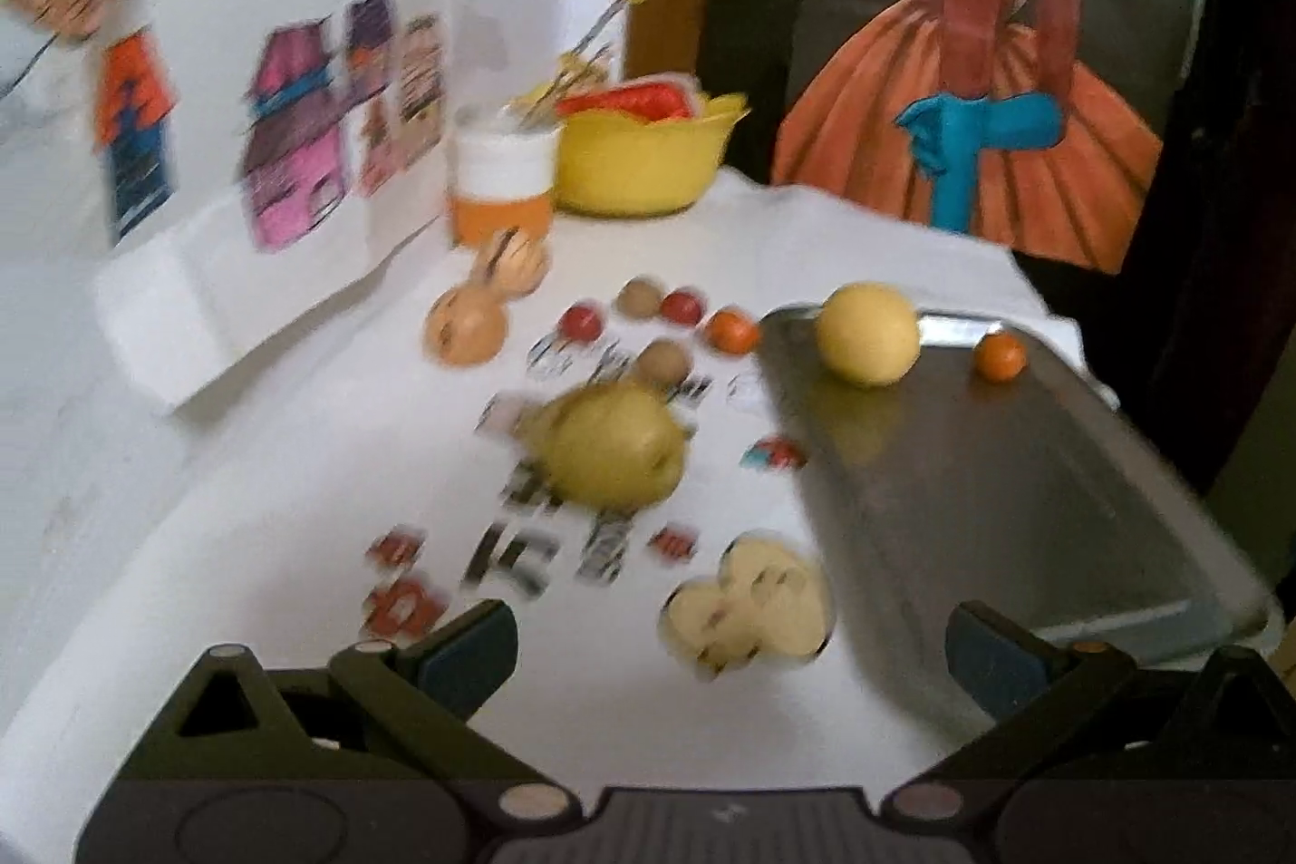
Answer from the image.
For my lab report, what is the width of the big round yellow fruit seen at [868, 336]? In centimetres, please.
5.7 cm
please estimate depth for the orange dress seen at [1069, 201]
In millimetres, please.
897 mm
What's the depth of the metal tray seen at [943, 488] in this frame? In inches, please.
12.1 in
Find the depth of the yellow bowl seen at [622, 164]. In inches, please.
19.8 in
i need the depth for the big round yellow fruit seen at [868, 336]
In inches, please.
13.8 in
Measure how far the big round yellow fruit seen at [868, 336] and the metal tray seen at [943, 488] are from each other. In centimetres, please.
9.3 cm
